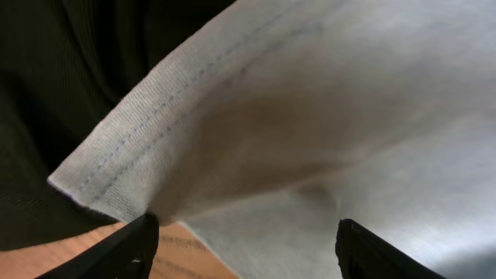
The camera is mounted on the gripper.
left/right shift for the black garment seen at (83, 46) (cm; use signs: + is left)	5.1
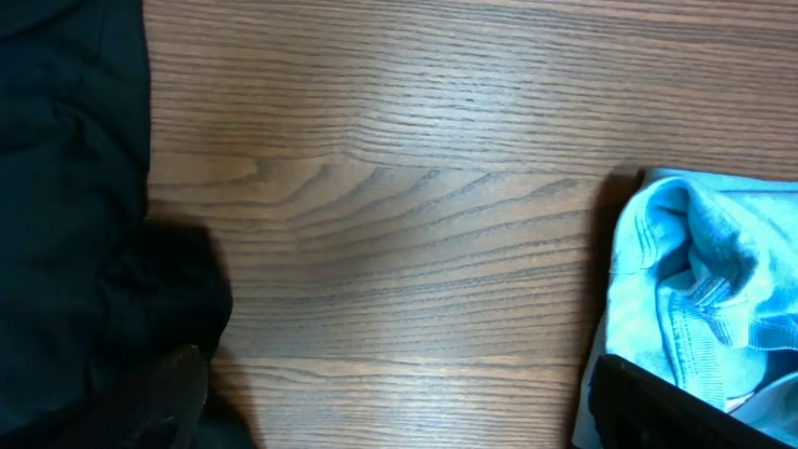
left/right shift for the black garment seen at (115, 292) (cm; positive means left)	14.3
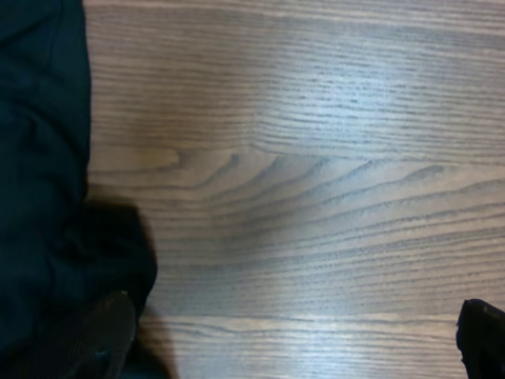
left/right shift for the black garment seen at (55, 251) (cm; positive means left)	14.4
